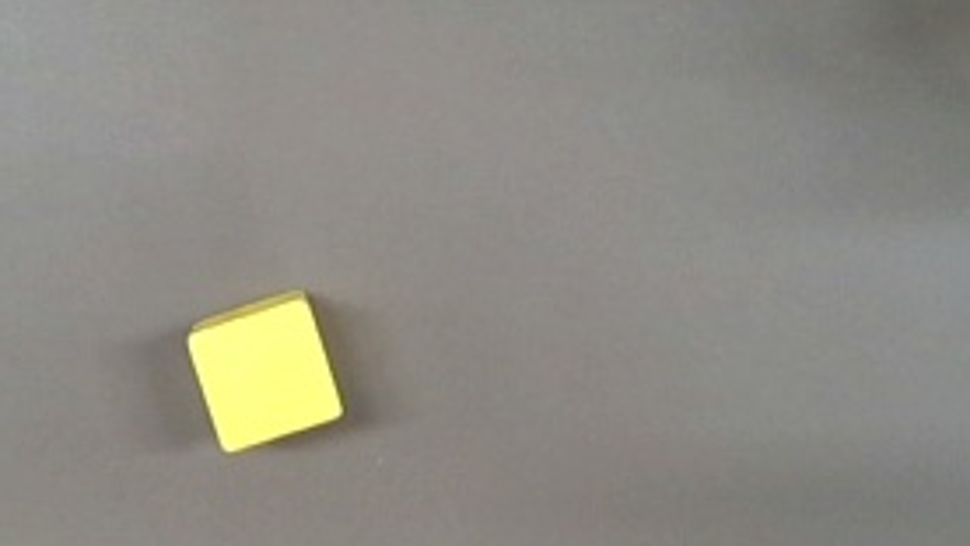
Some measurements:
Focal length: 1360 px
Query: How wide should I open the fingers to get around the yellow block?
Result: 0.048 meters
Query: Please report the distance between the lens and the yellow block.
Result: 0.527 meters
